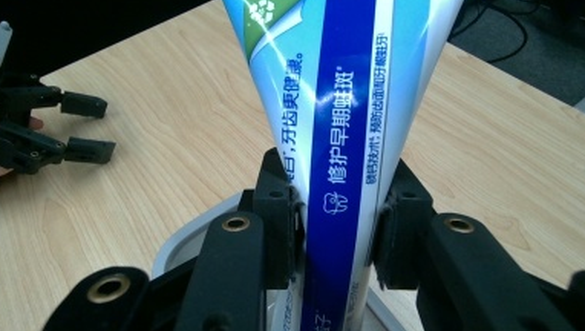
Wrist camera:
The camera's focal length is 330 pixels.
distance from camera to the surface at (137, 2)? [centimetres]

61.0 centimetres

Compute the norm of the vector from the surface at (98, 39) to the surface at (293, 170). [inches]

26.7 inches

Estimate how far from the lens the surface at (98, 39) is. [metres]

0.613 metres

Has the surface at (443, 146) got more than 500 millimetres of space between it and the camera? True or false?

false

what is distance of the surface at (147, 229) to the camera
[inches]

11.4 inches

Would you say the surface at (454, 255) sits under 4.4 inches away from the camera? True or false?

true

